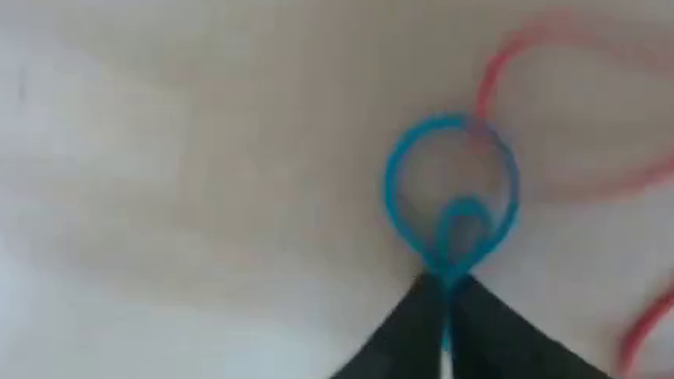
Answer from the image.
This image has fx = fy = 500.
1. Which is further into the scene, point (53, 338) or point (637, 16)?
point (53, 338)
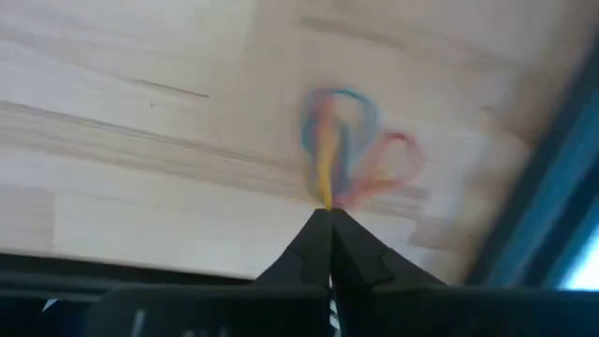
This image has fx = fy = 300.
2. Which is further into the scene, point (475, 283) or point (47, 109)?
point (475, 283)
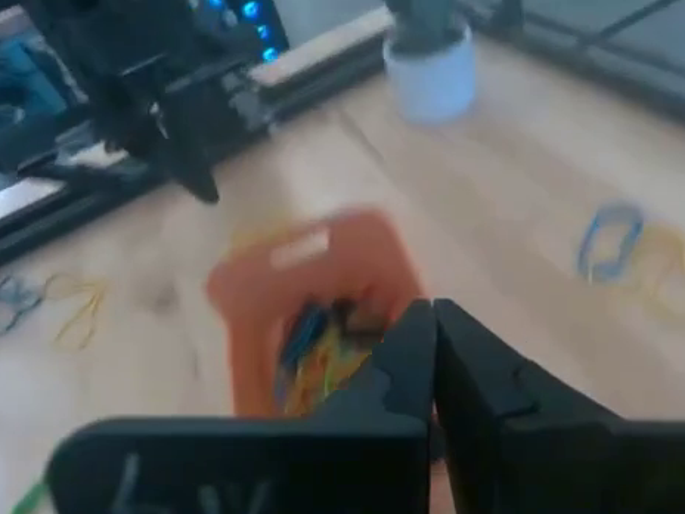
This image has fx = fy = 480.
3. Which is further into the scene, point (169, 240) or point (679, 223)?
point (169, 240)
